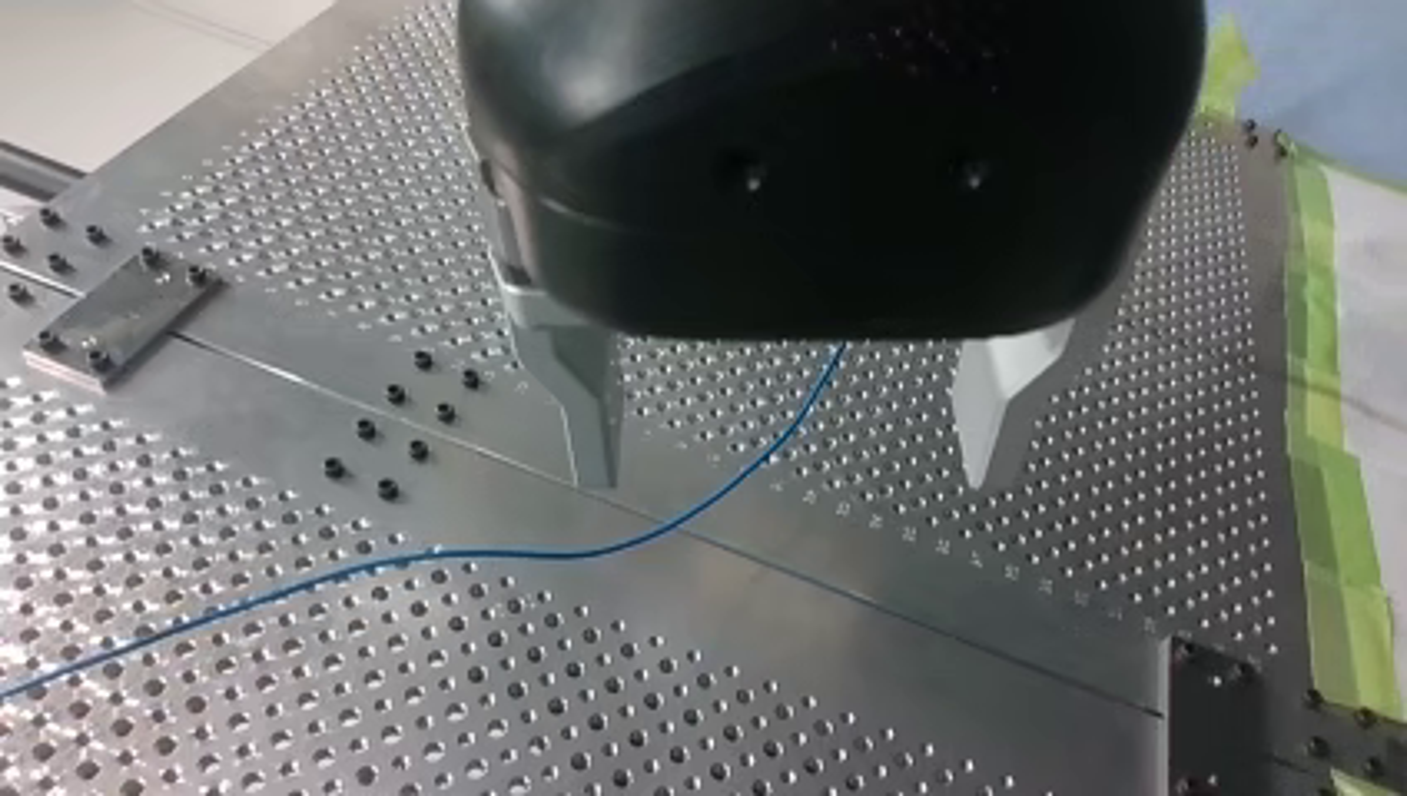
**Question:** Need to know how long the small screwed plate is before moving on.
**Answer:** 98 millimeters.

